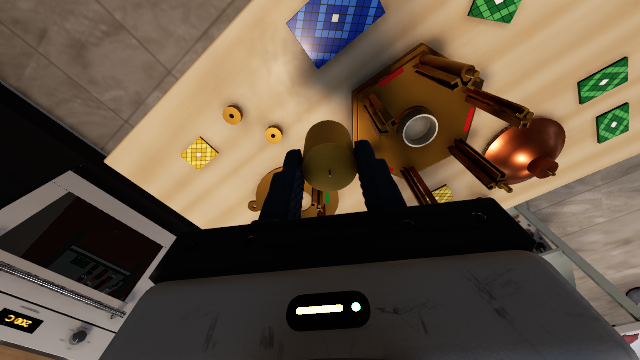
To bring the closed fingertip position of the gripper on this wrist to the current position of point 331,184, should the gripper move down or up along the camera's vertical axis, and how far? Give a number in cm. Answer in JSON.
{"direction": "down", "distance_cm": 2.0}

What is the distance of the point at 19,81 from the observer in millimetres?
1075

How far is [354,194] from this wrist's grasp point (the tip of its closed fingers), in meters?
0.245

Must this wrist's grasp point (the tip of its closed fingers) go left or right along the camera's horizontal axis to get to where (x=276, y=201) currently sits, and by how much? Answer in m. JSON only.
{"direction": "left", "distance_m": 0.028}

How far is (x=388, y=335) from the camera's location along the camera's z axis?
45mm

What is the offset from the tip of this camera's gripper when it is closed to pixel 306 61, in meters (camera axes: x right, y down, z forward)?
(-0.023, -0.131, 0.118)

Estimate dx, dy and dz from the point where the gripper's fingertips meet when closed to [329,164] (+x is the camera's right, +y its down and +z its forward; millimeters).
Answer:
(0, 7, -16)

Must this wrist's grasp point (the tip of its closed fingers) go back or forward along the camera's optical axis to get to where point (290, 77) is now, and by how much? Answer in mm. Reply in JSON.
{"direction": "forward", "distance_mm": 129}

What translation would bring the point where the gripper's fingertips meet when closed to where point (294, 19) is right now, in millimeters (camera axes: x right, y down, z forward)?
(-35, -165, 91)

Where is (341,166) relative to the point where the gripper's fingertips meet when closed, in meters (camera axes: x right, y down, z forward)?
(0.008, 0.008, -0.015)

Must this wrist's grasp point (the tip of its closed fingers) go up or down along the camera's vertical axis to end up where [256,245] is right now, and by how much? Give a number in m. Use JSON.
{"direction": "down", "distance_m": 0.038}

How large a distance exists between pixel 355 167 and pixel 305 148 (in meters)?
0.037

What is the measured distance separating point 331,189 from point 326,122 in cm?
5.2

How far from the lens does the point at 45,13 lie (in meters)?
0.929

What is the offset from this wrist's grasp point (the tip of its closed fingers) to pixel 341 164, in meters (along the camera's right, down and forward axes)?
(0.008, 0.007, -0.016)

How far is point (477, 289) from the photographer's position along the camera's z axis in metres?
0.050

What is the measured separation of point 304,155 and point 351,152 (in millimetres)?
30

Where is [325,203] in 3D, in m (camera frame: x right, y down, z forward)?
(0.010, 0.042, 0.405)

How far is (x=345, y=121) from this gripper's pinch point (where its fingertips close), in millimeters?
178

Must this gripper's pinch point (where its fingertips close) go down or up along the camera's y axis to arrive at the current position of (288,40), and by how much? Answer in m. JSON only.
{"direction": "up", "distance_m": 0.150}
